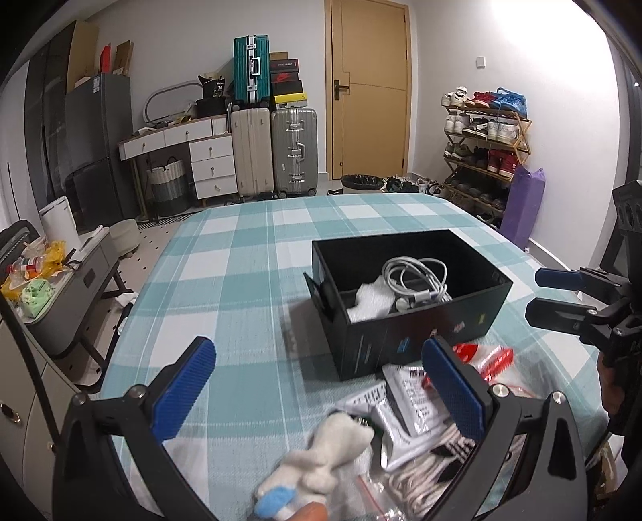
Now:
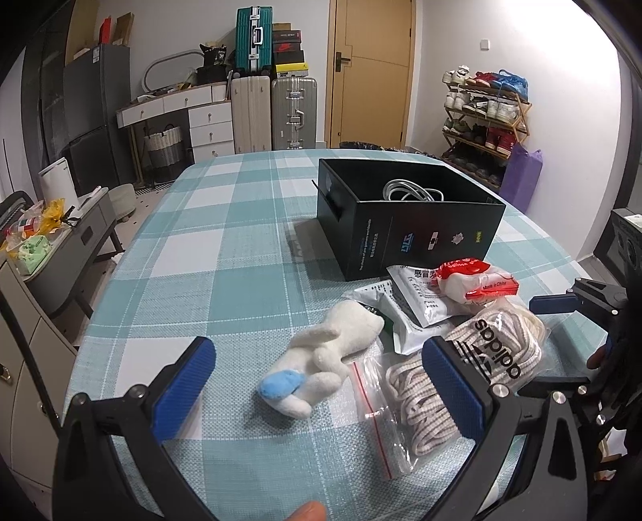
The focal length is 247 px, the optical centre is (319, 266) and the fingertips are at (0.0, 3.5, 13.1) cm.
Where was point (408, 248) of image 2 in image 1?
[404, 349]
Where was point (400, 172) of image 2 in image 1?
[399, 244]
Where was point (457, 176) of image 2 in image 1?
[460, 243]
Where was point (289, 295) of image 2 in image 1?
[284, 399]
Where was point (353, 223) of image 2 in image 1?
[345, 337]
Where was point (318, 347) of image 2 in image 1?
[307, 469]
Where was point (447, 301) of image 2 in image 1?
[440, 404]
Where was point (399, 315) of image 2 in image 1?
[388, 428]
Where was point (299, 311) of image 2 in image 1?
[293, 418]
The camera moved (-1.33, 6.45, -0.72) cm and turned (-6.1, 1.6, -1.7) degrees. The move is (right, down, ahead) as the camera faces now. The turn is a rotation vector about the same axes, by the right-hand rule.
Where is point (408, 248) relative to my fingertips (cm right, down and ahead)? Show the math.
Match in image 1: (404, 349)
Lens distortion: too large to triangulate
Depth by eye ≈ 20.1 cm
Right of the camera ≈ 7.5 cm
Down from the camera ≈ -1.6 cm
Offset = (right, down, depth) − fingertips = (7.5, -1.6, 20.1) − (0.0, 3.5, 13.1) = (7.5, -5.1, 7.0) cm
If I closed now, would that point be between the fingertips? no
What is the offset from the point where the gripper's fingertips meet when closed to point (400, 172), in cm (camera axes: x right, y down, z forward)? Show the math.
Match in image 1: (399, 244)
Lens distortion: too large to triangulate
Depth by eye ≈ 27.6 cm
Right of the camera ≈ 9.9 cm
Down from the camera ≈ -11.6 cm
Offset = (right, down, depth) − fingertips = (9.9, -11.6, 27.6) − (0.0, 3.5, 13.1) = (9.9, -15.1, 14.5) cm
If I closed now, would that point be between the fingertips? no
